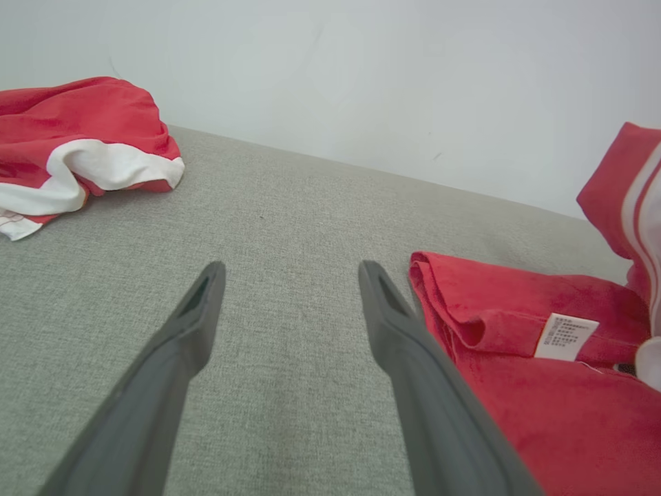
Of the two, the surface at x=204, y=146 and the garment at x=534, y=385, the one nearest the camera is the garment at x=534, y=385.
